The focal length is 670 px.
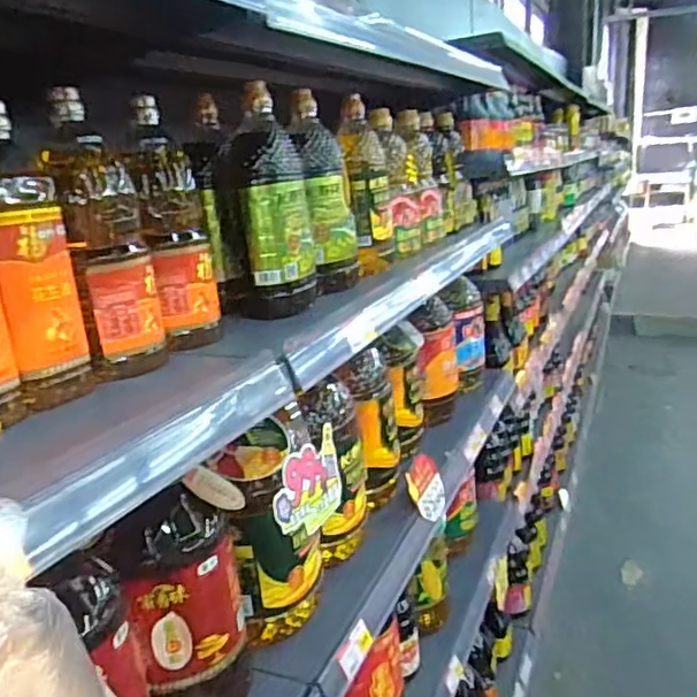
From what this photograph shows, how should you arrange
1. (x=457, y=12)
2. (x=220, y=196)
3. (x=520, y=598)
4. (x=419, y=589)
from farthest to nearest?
(x=457, y=12)
(x=520, y=598)
(x=419, y=589)
(x=220, y=196)

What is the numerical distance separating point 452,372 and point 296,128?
0.736 metres

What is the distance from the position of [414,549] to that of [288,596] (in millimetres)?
328

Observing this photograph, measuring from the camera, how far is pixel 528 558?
2270 mm

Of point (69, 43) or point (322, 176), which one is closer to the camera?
point (69, 43)

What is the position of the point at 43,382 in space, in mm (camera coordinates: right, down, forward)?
(-264, 29, 580)

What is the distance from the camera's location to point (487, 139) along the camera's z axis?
1761 mm

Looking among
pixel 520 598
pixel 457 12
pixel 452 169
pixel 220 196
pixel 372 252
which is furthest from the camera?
pixel 457 12

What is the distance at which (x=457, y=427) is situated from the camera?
5.311 feet

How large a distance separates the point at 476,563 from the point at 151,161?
4.502 feet

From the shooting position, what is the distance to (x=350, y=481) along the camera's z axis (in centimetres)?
101.0

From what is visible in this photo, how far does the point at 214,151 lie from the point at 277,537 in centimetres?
51.0

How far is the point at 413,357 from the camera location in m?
1.323

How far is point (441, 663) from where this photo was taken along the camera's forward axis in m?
1.362

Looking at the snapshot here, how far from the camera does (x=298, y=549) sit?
33.39 inches

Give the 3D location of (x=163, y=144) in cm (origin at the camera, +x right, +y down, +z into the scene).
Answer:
(-19.7, -21.8, 71.7)

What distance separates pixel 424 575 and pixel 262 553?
707 mm

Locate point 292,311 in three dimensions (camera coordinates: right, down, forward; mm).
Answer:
(-75, -50, 901)

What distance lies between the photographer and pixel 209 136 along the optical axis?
913 mm

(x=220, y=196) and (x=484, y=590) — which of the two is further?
(x=484, y=590)

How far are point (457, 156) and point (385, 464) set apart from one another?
33.96 inches

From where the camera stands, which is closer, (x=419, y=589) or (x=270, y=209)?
(x=270, y=209)

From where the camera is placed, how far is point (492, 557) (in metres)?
1.778
